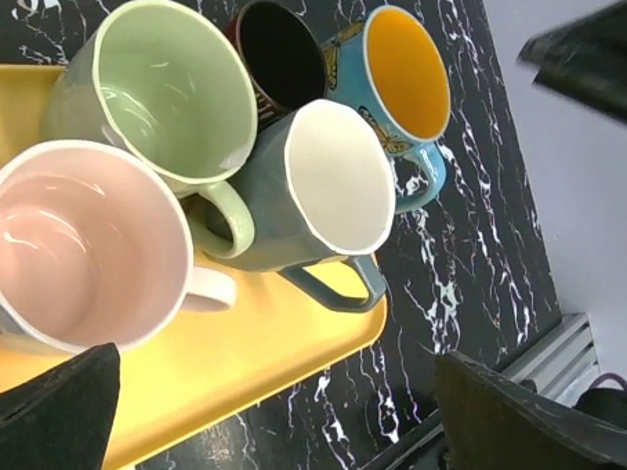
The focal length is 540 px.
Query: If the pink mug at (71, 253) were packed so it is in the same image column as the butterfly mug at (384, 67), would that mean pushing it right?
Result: yes
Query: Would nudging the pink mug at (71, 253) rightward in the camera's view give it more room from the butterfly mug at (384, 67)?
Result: no
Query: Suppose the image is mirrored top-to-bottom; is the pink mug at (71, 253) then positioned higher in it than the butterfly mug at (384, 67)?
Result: yes
